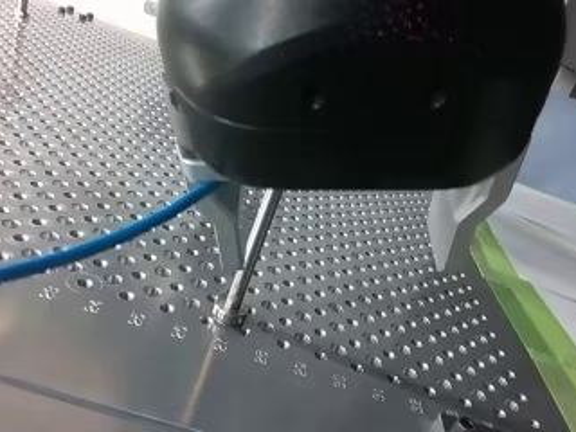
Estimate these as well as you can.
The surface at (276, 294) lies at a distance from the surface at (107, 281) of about 9.3 centimeters.
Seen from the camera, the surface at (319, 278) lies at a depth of 35.0 centimeters.
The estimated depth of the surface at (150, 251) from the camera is 30.6 centimeters.
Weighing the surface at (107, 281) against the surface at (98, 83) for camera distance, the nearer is the surface at (107, 281).
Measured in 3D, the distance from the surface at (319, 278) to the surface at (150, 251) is 10.8 centimeters.
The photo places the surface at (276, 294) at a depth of 31.1 centimeters.
